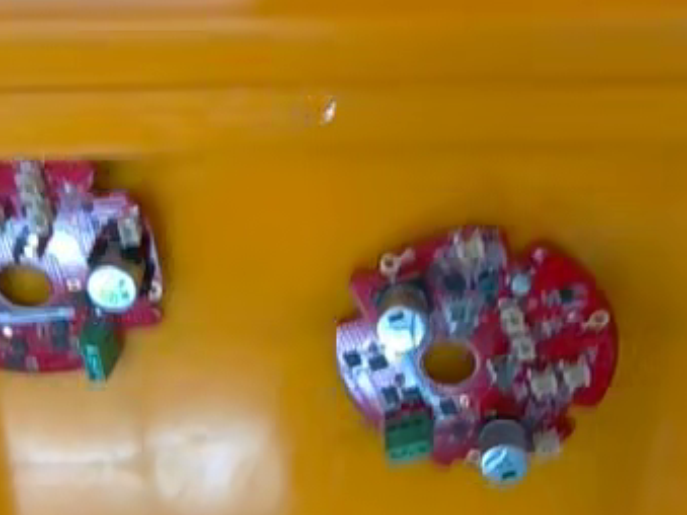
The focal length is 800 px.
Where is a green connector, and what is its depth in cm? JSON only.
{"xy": [100, 347], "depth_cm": 25.7}
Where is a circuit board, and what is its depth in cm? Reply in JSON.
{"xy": [531, 337], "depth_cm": 25.7}
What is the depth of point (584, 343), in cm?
26.0
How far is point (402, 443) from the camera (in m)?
0.276
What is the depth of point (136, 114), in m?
0.178
